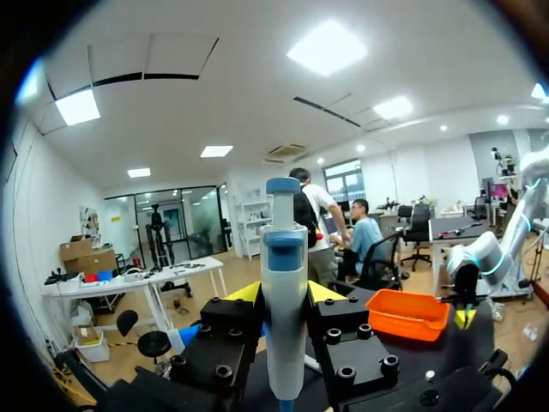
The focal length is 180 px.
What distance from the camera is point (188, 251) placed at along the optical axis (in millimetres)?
5082

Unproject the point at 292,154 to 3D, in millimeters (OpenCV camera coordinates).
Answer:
(218, -1579, 4552)

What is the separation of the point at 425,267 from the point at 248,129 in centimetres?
373.6

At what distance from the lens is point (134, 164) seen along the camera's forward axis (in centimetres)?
288.3

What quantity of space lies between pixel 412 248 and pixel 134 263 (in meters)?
6.86

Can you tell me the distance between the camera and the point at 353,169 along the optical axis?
213.74 inches

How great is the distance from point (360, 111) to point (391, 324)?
305.0 centimetres

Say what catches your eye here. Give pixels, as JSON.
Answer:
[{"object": "pipette", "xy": [283, 249]}]

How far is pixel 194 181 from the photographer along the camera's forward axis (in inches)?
210.02

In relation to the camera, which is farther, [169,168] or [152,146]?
[169,168]

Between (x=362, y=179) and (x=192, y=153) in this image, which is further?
(x=362, y=179)

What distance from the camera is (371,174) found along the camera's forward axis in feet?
16.37

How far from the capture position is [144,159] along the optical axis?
9.375 feet

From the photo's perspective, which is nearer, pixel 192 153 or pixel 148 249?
pixel 192 153

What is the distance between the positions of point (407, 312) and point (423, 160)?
4814 mm

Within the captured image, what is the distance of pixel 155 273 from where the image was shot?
1.45 m

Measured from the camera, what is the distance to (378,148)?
168.82 inches

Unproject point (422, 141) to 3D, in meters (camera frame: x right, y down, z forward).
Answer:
(3.661, -1.947, 3.482)
